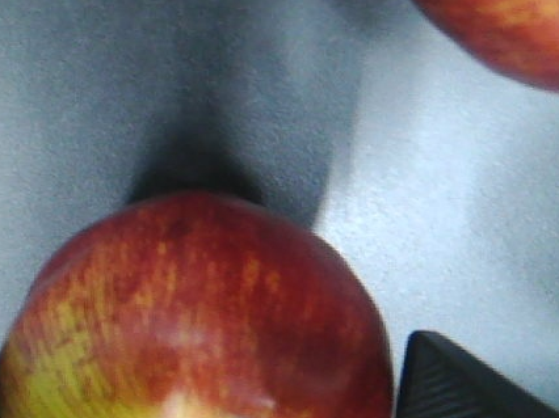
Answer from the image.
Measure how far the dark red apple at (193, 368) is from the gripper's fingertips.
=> about 1.1 in
